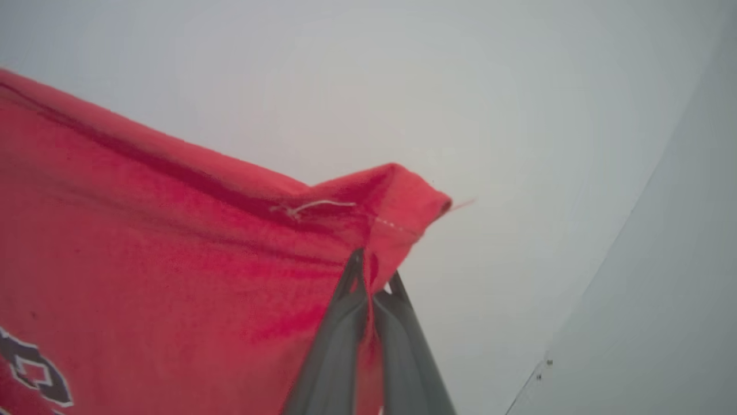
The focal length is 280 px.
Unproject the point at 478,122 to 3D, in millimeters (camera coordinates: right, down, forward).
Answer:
(138, -105, 356)

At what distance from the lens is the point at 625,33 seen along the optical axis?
32.1 cm

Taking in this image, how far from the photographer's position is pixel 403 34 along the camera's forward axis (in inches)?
13.20

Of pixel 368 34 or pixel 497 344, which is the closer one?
pixel 368 34

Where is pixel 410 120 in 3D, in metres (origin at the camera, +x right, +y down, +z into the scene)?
(0.053, -0.108, 0.357)

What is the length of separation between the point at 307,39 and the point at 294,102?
0.07m

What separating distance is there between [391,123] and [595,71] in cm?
25.2

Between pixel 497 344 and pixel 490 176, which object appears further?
pixel 497 344

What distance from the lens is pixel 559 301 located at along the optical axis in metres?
0.41

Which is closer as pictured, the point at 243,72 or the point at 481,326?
the point at 243,72

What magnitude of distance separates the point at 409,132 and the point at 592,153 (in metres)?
0.23

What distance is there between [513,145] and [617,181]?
5.78 inches

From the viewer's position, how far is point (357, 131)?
1.179 ft

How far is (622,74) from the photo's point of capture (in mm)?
332

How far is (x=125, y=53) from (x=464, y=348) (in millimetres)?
608

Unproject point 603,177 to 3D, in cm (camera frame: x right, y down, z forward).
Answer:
(30.4, -3.9, 36.3)

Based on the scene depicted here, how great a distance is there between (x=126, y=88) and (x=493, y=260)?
525mm

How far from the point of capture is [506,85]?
0.34 m

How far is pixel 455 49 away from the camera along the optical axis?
0.34 meters

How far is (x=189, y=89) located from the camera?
0.35 metres

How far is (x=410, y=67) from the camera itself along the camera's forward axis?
13.50 inches
